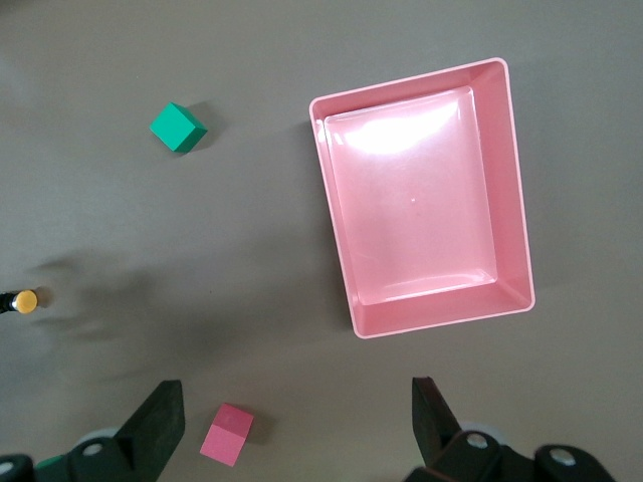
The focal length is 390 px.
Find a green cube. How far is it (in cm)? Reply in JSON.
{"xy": [178, 129], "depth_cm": 54.2}
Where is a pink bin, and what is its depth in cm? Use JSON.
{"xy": [421, 200], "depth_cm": 58.9}
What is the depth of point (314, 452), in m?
0.684
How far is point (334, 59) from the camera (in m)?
0.558
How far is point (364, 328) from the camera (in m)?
0.549
